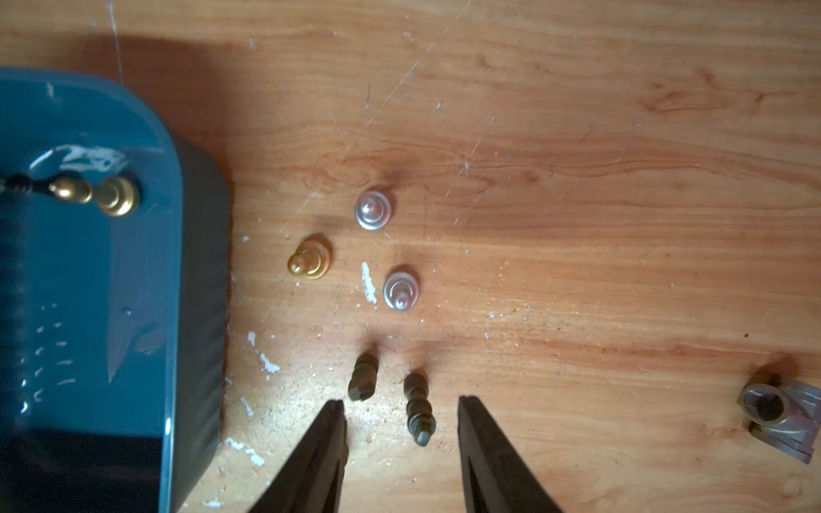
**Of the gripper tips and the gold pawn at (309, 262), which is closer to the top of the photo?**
the gold pawn at (309, 262)

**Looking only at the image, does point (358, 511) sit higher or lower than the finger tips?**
lower

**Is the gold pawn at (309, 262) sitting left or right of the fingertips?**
left

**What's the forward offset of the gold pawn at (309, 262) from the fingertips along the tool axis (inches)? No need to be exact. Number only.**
3

